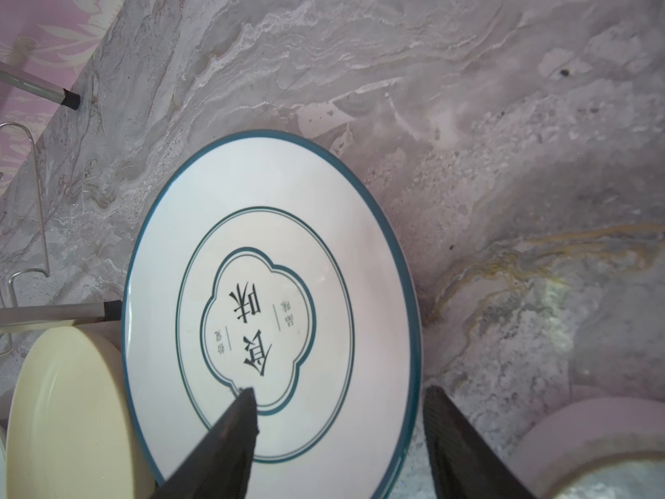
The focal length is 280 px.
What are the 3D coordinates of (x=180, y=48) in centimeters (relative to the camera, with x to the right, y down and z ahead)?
(-12.3, -15.3, 22.8)

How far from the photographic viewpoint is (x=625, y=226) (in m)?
0.098

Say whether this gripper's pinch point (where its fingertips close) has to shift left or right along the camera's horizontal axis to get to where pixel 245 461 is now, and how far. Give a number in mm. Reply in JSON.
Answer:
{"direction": "left", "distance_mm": 28}

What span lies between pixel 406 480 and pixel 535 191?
129 millimetres

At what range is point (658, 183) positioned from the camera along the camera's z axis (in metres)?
0.094

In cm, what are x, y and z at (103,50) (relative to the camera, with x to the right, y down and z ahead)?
(-23.4, -19.1, 28.7)

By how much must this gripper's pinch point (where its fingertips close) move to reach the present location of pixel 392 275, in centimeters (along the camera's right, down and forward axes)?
(2.4, -3.9, 1.9)

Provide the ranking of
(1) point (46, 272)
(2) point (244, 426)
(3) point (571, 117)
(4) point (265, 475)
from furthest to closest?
(1) point (46, 272)
(4) point (265, 475)
(3) point (571, 117)
(2) point (244, 426)

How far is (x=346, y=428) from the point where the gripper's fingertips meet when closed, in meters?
0.047

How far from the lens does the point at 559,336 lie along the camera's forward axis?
0.344 ft

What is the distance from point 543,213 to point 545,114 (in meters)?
0.038

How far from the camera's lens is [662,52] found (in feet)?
0.312

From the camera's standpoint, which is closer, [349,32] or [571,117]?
[571,117]

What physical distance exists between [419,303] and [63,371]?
12.79 inches

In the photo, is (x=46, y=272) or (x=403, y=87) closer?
(x=403, y=87)

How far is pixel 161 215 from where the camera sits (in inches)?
7.31

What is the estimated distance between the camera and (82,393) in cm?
25.1

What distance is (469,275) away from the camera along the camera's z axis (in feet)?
0.395

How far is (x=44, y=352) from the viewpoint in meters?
0.259

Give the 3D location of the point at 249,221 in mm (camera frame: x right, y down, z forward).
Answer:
(-50, -16, 170)

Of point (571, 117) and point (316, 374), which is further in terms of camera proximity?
point (316, 374)

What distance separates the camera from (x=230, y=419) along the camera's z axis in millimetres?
79

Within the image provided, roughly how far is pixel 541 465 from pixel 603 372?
0.125ft

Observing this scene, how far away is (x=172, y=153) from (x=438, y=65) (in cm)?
20.0

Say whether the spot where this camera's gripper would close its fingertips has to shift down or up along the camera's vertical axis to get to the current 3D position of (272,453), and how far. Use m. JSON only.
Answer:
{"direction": "down", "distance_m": 0.055}

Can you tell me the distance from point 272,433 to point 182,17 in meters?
0.297

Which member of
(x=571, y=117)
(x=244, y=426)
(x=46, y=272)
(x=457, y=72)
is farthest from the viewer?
(x=46, y=272)
